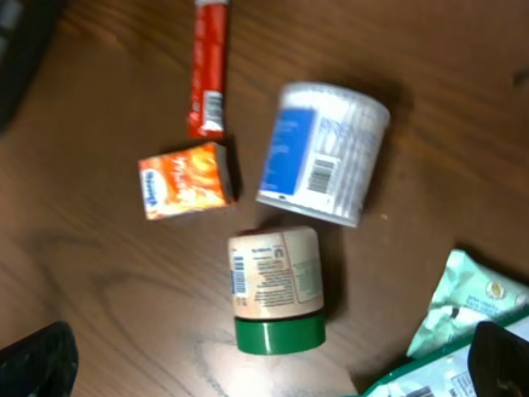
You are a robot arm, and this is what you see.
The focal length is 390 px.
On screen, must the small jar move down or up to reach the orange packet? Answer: Up
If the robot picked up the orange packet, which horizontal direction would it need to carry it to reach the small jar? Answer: Right
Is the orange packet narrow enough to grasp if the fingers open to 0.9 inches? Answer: No
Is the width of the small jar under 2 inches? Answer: No
